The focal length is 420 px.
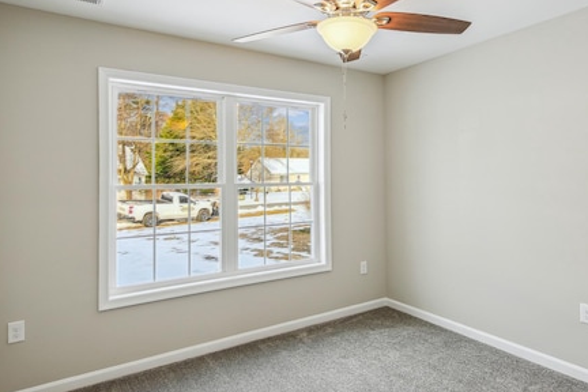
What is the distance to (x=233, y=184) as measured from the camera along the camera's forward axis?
3.71 metres

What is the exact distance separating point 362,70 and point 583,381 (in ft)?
10.4

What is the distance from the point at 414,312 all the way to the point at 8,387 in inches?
130

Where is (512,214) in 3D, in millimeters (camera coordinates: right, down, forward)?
(1756, 142, 3311)

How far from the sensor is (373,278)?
14.8ft

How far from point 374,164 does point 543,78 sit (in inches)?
72.9

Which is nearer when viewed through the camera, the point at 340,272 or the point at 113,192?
the point at 113,192

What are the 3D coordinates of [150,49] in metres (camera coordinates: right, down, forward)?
(-1.09, -1.13, 3.18)

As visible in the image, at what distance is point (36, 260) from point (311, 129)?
2.49 meters

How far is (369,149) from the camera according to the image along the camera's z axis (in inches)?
174

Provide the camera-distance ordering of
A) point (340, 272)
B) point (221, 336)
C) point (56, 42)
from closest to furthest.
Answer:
point (56, 42), point (221, 336), point (340, 272)

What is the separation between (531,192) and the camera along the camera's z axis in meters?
3.16

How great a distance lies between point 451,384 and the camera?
2.94m

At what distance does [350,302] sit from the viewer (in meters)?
4.35

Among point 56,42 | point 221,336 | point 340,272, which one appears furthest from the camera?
point 340,272

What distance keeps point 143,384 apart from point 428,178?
9.57 feet

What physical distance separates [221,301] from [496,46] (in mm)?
3097

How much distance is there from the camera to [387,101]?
4436 millimetres

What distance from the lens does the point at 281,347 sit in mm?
3579

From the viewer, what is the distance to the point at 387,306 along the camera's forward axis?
14.9ft

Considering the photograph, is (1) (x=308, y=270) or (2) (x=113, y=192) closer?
(2) (x=113, y=192)

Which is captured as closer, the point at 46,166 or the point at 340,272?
the point at 46,166

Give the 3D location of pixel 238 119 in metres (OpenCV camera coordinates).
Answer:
(-0.49, -0.70, 3.73)
